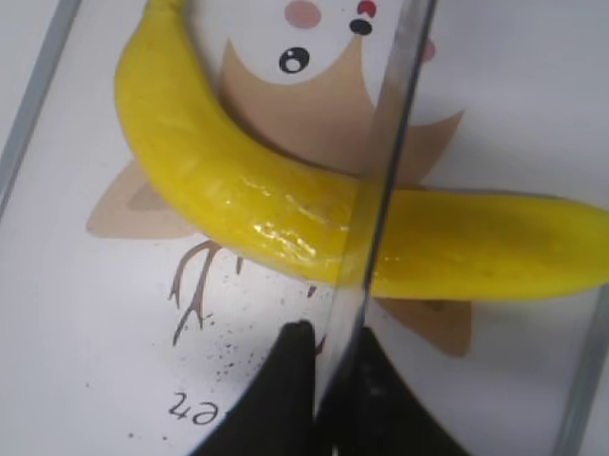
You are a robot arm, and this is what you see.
Q: Which one is closer up, the spot at pixel (x=421, y=265) or the spot at pixel (x=11, y=246)?
A: The spot at pixel (x=421, y=265)
Q: What depth does the camera see the spot at pixel (x=34, y=384) at?
A: ~21.5 centimetres
Q: What is the distance between the camera and the spot at pixel (x=16, y=260)?
A: ~21.7 centimetres
Q: Depth reading at the spot at pixel (x=122, y=367)?
A: ~21.3 centimetres
Q: Compute the depth of the spot at pixel (x=120, y=39) in camera coordinates.
A: ~21.8 centimetres
Q: What is the depth value of the spot at pixel (x=437, y=394)?
A: ~20.6 centimetres
Q: Between the spot at pixel (x=120, y=39) and the spot at pixel (x=421, y=265), what's the distance?
A: ~13.6 centimetres
Q: Could you work out the distance between the spot at pixel (x=11, y=246) and the spot at pixel (x=34, y=384)?
A: ~4.9 centimetres
